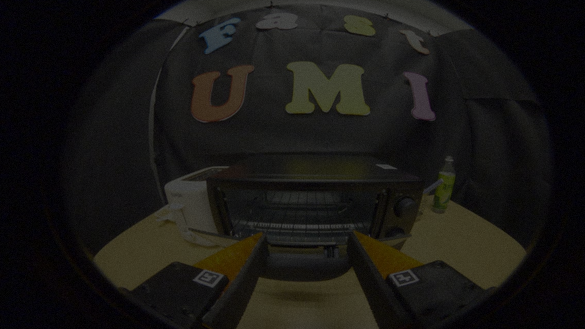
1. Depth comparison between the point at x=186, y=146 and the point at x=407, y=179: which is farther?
The point at x=186, y=146 sits farther back.
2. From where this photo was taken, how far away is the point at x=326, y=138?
Its depth is about 62.6 centimeters.
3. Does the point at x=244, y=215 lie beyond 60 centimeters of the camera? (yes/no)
No
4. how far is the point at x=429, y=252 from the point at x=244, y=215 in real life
The distance is about 42.5 centimeters.
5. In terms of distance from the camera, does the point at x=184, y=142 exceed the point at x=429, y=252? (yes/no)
Yes
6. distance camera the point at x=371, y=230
Roughly 22.7 centimeters.
